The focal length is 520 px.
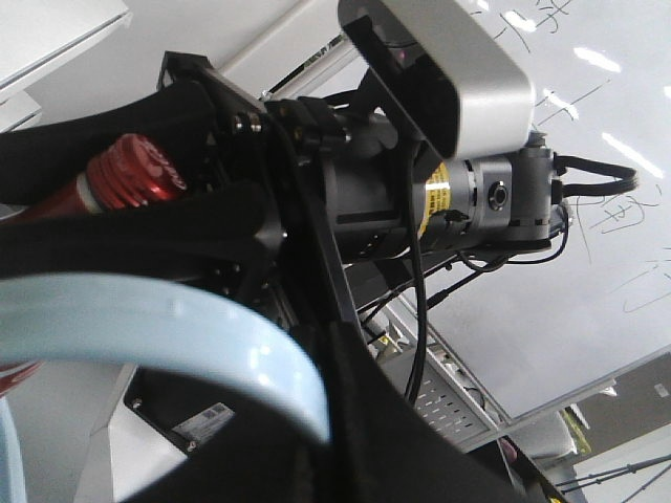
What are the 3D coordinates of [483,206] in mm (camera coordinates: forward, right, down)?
(251, 78, -10)

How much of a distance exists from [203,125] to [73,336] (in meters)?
0.14

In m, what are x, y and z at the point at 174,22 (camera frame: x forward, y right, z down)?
(1.294, -0.373, -0.511)

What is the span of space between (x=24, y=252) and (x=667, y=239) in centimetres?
140.6

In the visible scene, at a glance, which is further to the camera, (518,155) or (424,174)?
(518,155)

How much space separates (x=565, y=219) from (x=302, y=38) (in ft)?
3.59

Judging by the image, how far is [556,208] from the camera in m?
0.31

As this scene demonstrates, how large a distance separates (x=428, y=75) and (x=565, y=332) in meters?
1.39

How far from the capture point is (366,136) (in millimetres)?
210

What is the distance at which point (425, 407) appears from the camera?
1505mm

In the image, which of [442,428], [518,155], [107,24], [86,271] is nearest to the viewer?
[86,271]

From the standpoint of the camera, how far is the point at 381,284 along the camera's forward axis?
533mm

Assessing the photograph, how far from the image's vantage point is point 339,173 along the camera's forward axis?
200 millimetres

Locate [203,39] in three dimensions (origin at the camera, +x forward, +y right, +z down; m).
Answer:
(1.311, -0.304, -0.476)

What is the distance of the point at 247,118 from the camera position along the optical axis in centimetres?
19.7

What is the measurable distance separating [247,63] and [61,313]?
1.34m

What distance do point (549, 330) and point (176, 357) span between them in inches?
57.51

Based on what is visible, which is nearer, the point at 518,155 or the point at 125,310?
the point at 125,310

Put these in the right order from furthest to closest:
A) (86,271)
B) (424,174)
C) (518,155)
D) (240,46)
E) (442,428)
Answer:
(442,428) → (240,46) → (518,155) → (424,174) → (86,271)

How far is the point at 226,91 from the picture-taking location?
8.59 inches

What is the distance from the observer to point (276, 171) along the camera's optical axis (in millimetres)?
195

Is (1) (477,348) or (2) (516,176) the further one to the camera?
(1) (477,348)

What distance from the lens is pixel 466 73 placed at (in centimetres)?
16.2
